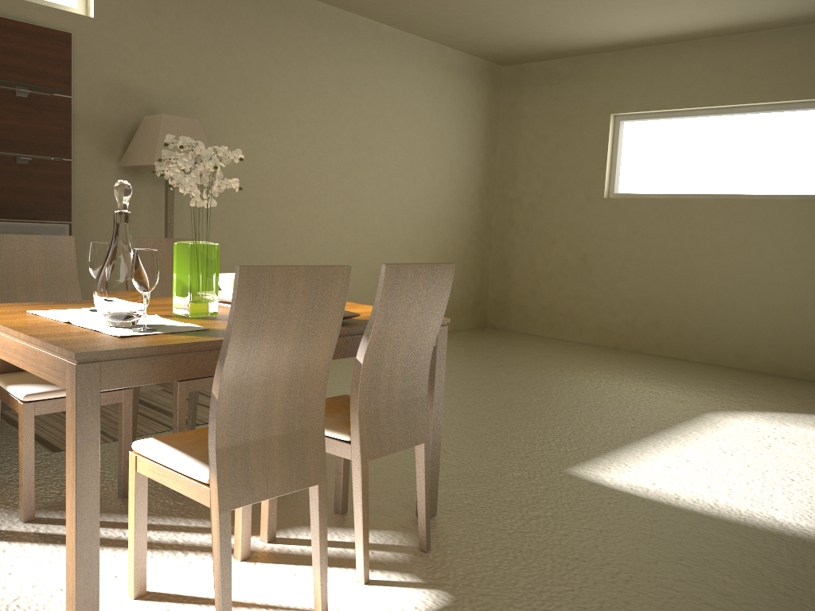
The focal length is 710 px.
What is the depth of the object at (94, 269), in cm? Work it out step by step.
Endpoints: (106, 242), (93, 303)
Real size: about 21.0 cm
Size in the image = sqrt((106 - 93)^2 + (303 - 242)^2) = 62 px
Distance = focal length * real size / size in the image = 710 * 21.0 / 62 = 240.5 cm
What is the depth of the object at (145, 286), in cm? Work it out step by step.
Endpoints: (145, 248), (145, 331)
Real size: about 23.5 cm
Size in the image = 331 - 248 = 83 px
Distance = focal length * real size / size in the image = 710 * 23.5 / 83 = 201.0 cm
